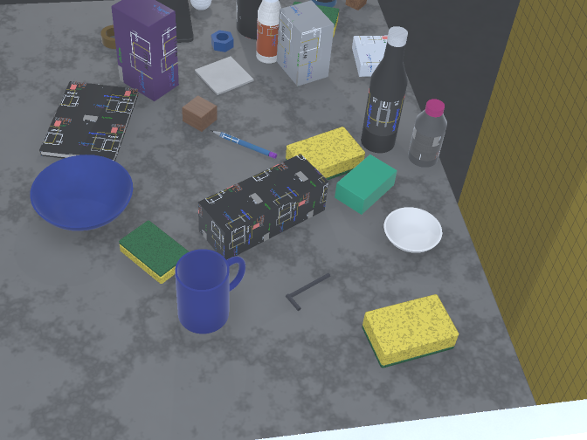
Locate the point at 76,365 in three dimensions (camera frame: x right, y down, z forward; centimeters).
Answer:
(-29.5, 19.7, 114.8)

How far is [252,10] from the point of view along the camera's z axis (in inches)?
62.83

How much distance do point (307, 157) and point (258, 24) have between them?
319 millimetres

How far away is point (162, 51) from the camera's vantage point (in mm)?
1458

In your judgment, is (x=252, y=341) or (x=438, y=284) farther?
(x=438, y=284)

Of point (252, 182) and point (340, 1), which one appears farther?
point (340, 1)

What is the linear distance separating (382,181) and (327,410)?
41.0 cm

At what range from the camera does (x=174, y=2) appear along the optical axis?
1.71 m

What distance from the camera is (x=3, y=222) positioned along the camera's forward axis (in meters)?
1.31

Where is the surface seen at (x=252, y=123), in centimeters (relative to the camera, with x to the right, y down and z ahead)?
(-7.3, -17.0, 149.2)

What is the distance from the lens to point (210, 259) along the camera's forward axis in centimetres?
117.9

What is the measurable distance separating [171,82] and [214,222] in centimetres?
38.9

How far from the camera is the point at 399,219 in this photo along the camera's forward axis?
53.06 inches

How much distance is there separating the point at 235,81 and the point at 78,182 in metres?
0.37

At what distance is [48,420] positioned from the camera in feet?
3.58

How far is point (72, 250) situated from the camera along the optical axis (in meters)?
1.28

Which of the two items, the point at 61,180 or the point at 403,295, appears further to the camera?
the point at 61,180

